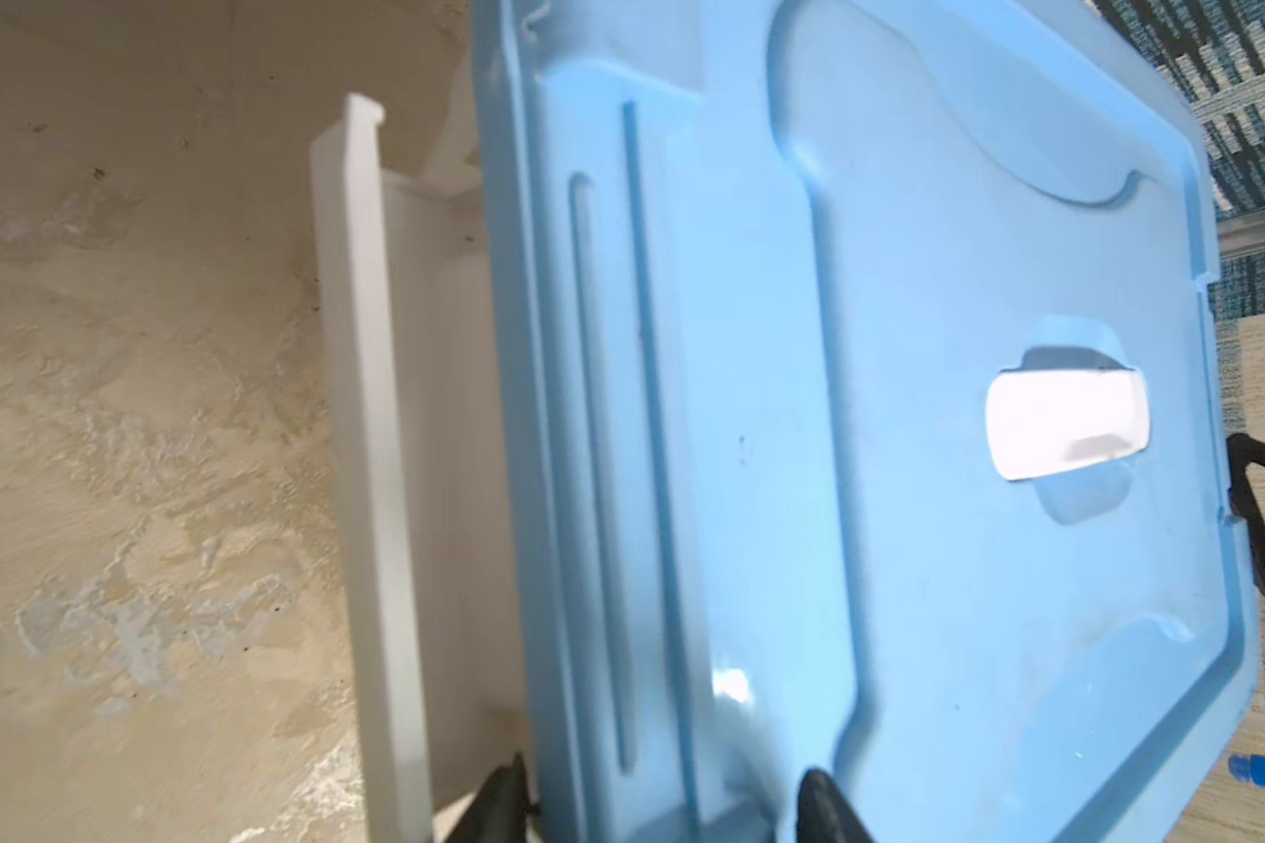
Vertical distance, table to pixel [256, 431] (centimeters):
0.0
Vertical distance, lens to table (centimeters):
25.0
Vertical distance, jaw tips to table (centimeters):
17.1
